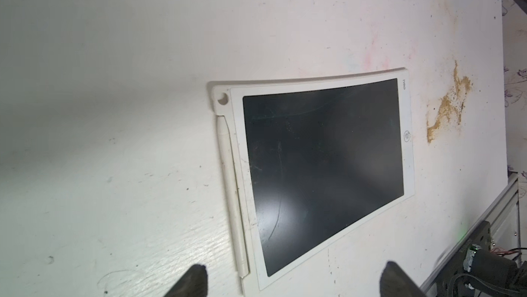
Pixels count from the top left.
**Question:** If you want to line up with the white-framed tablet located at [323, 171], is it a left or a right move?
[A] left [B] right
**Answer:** [B]

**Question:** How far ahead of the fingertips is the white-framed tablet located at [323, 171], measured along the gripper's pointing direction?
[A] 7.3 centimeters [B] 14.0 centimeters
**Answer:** [B]

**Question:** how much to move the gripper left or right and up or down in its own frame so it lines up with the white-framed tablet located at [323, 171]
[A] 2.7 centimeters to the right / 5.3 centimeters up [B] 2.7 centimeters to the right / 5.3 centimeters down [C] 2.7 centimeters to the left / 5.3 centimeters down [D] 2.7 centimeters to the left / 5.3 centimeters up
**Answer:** [B]

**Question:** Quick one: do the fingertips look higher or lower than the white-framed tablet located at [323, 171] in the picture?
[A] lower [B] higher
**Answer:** [A]

